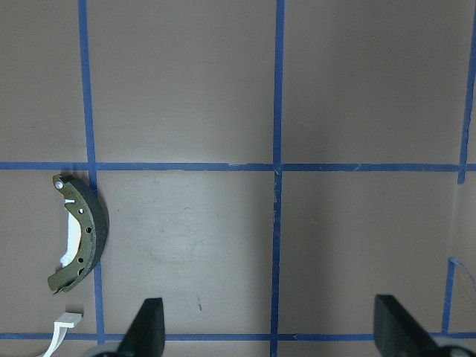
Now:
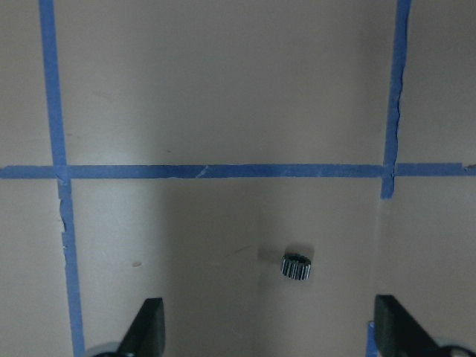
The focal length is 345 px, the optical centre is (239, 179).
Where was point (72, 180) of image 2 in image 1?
[283, 172]
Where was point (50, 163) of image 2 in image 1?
[271, 162]
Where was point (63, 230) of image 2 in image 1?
[275, 201]
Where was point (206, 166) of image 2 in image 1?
[359, 164]
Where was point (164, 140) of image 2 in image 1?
[337, 150]
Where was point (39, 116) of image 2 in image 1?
[269, 136]
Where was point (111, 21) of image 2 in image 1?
[314, 85]
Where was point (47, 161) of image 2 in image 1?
[269, 161]
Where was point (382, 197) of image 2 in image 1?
[458, 184]
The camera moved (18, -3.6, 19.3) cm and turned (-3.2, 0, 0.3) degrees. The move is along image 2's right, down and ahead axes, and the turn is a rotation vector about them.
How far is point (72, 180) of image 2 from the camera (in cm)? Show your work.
In image 1: (283, 172)
Lens distortion: small
Corrected for the turn = (283, 172) rotated by (3.2, 0, -0.3) degrees = (283, 152)
Shift in x = 283 - 72 = 211 px
Pixels from centre = 283 - 239 = 44 px
Depth = (focal length · move right - pixels from centre · move ahead) / shift = (345 · 18 - 44 · 19.3) / 211 = (6210 - 849.2) / 211 = 5360.8 / 211 = 25.4 cm
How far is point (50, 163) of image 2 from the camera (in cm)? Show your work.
In image 1: (271, 162)
Lens distortion: small
Corrected for the turn = (271, 162) rotated by (3.2, 0, -0.3) degrees = (271, 142)
Shift in x = 271 - 50 = 221 px
Pixels from centre = 271 - 239 = 32 px
Depth = (focal length · move right - pixels from centre · move ahead) / shift = (345 · 18 - 32 · 19.3) / 221 = (6210 - 617.6) / 221 = 5592.4 / 221 = 25.3 cm
